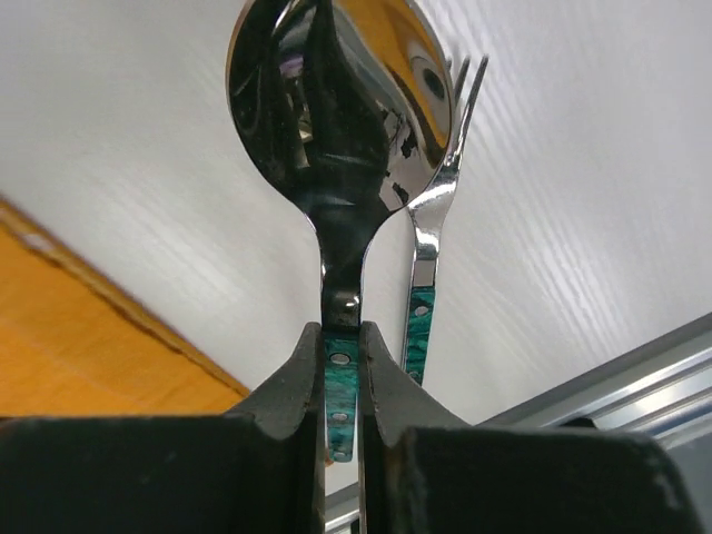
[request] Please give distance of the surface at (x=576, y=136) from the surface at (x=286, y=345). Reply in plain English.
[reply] Straight-line distance, the surface at (x=576, y=136) to the surface at (x=286, y=345): 6.5 inches.
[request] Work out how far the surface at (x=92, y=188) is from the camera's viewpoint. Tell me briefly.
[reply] The camera depth at the surface at (x=92, y=188) is 6.7 inches.
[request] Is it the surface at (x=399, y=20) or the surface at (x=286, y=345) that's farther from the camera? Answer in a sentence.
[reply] Comparing the surface at (x=286, y=345) and the surface at (x=399, y=20), the more distant object is the surface at (x=286, y=345).
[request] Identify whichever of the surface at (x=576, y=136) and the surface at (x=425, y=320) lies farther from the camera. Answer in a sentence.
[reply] As for the surface at (x=576, y=136) and the surface at (x=425, y=320), the farther away is the surface at (x=425, y=320).
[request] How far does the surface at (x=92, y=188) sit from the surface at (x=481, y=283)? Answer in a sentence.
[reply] The straight-line distance between the surface at (x=481, y=283) and the surface at (x=92, y=188) is 6.9 inches.
